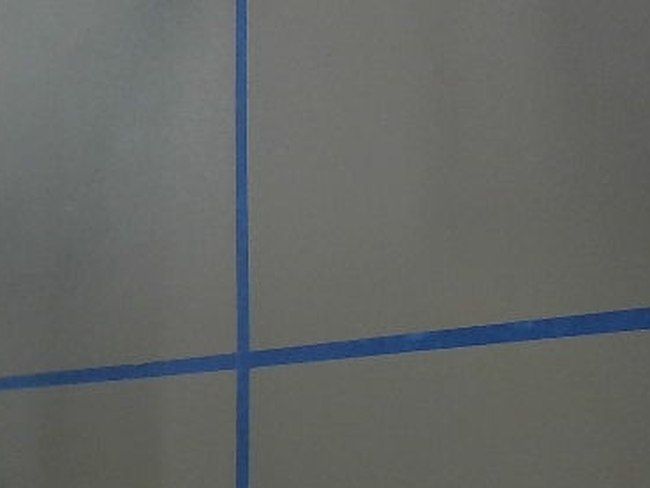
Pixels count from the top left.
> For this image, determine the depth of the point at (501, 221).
42.5 centimeters
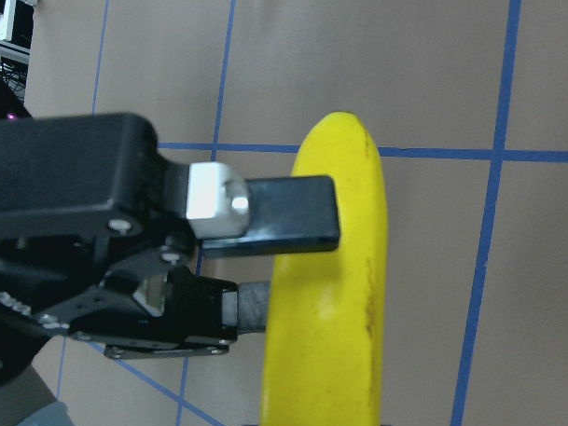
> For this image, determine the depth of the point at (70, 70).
98.8 centimeters
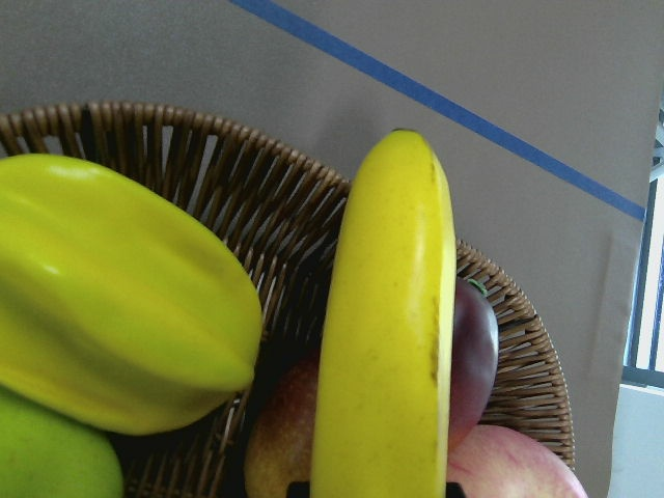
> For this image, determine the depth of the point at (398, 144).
16.1 centimeters
